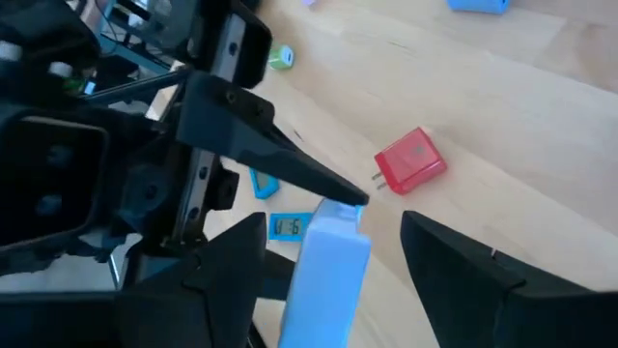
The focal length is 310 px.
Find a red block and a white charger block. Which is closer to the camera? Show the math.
Red block: at (410, 160), depth ≈ 30.7 cm
White charger block: at (335, 249), depth ≈ 7.4 cm
Depths: 7.4 < 30.7
Answer: white charger block
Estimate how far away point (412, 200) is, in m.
0.324
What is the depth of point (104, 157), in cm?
13.4
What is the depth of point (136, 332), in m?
0.039
